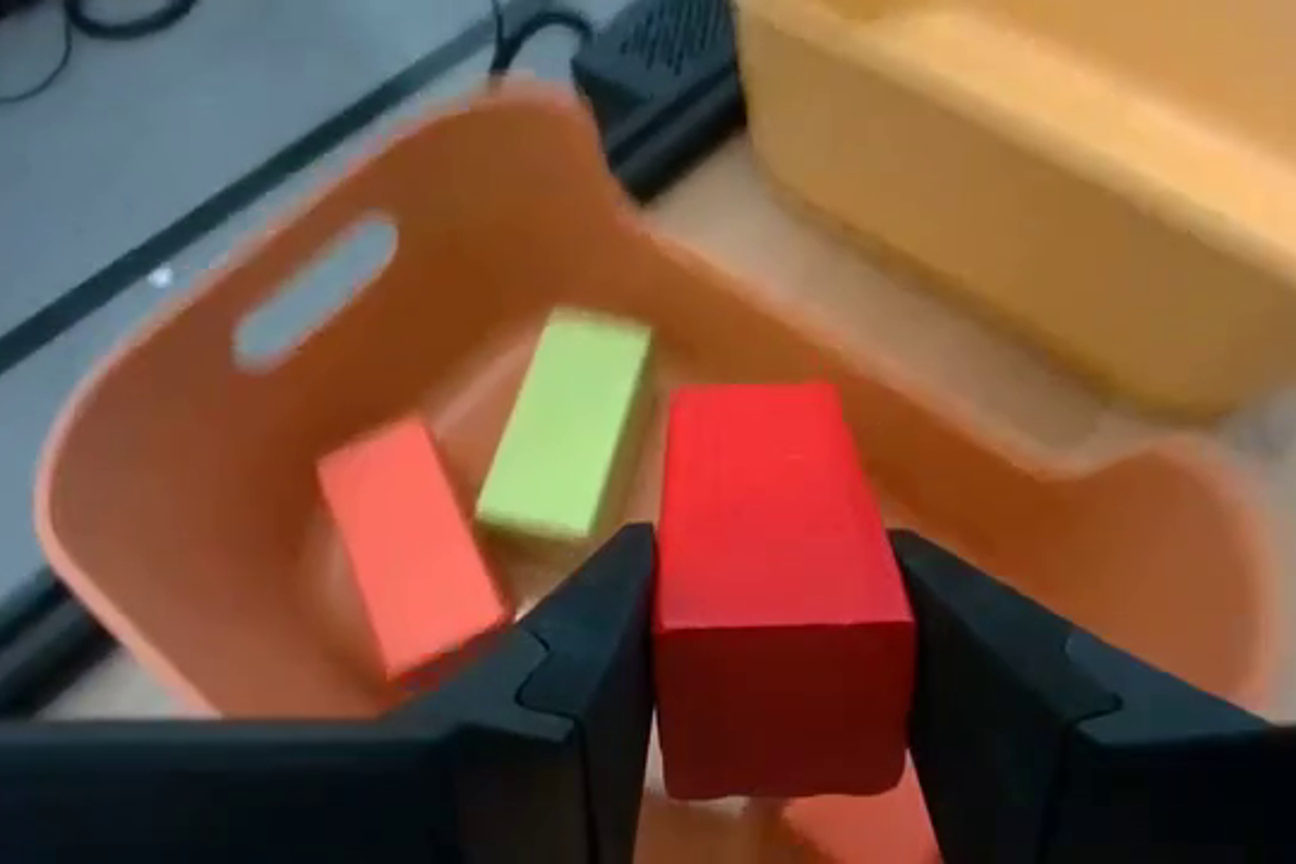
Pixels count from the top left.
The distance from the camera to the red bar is 3.5 inches.
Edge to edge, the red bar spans 1.1 inches.
